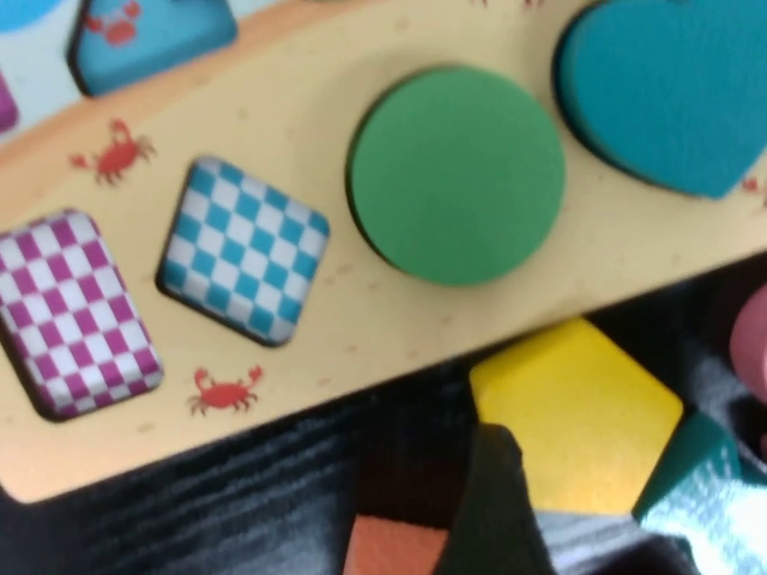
Edge to edge, the green circle spans 3.8 cm.
